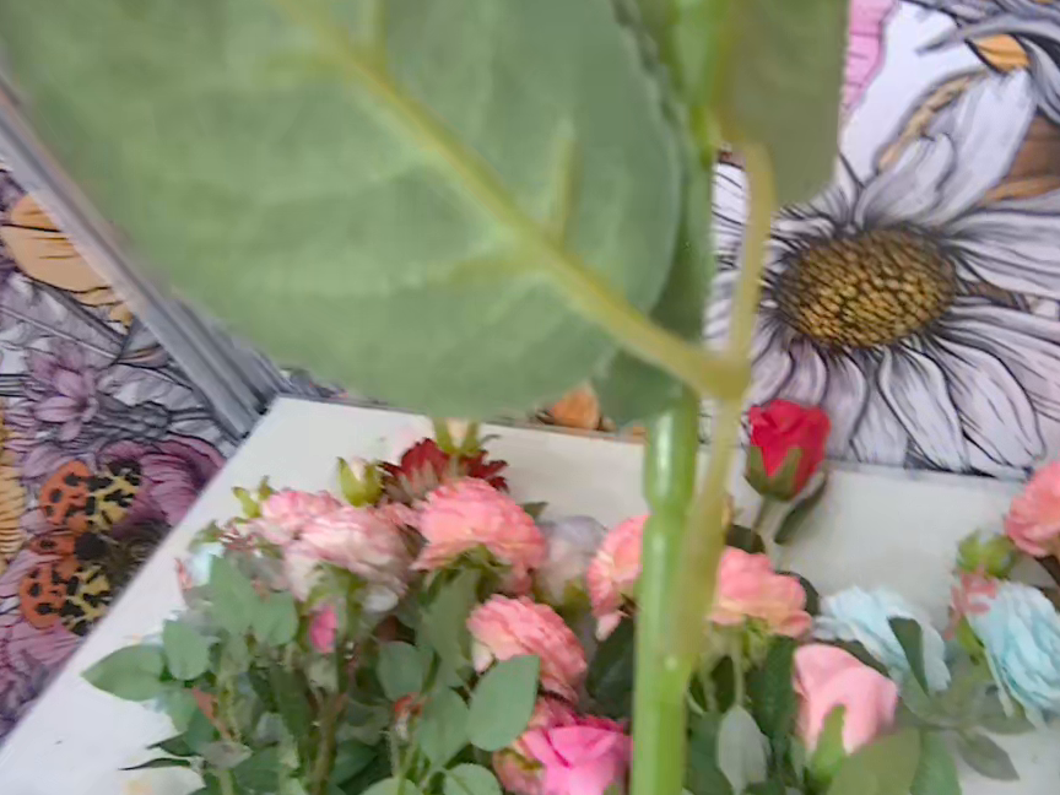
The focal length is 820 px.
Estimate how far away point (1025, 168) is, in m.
0.383
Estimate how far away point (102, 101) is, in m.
0.051
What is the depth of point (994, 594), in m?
0.416
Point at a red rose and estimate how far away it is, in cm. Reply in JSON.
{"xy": [789, 428], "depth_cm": 53.1}
